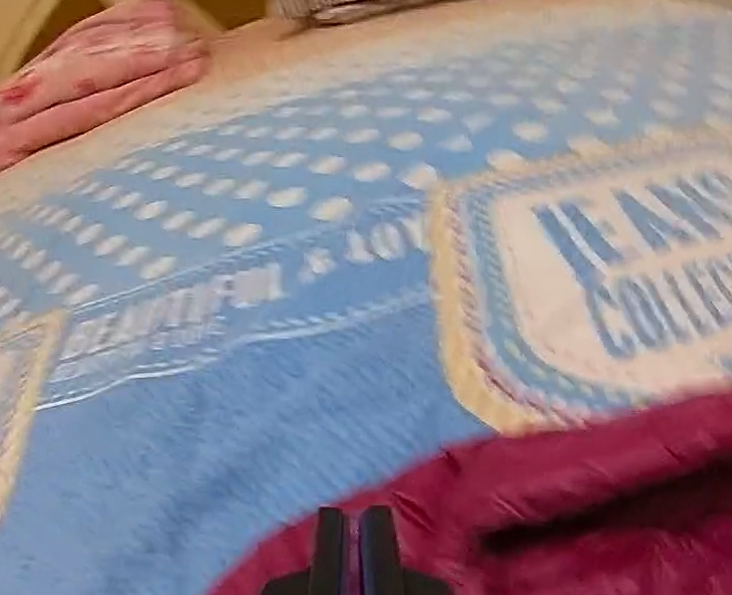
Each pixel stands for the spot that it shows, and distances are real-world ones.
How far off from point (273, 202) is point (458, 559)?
401 millimetres

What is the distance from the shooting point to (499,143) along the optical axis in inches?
20.49

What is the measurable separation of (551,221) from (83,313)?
0.364m

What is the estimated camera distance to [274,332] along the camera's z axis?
36.9 cm

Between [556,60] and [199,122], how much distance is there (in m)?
0.485

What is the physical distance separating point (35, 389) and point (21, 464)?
7.5 centimetres

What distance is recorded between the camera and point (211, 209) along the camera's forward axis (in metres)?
0.553

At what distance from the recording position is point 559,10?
936mm

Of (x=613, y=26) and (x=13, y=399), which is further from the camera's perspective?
(x=613, y=26)

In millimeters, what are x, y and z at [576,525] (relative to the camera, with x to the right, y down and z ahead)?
(68, 71, 177)

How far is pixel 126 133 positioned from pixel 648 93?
751 millimetres

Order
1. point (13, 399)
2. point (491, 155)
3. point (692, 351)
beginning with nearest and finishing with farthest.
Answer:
point (692, 351) → point (13, 399) → point (491, 155)

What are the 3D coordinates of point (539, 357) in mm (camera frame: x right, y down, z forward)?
(89, 30, 303)

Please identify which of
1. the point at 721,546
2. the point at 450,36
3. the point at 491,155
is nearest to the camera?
the point at 721,546

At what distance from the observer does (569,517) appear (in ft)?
0.578

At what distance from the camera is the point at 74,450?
320 millimetres

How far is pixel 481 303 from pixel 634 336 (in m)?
0.089

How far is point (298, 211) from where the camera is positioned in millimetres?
499

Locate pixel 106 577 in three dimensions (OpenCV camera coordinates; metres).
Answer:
(-0.120, 0.127, 0.243)

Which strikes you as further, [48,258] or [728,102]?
[48,258]

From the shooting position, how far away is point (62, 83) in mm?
1033

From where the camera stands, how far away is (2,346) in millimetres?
454
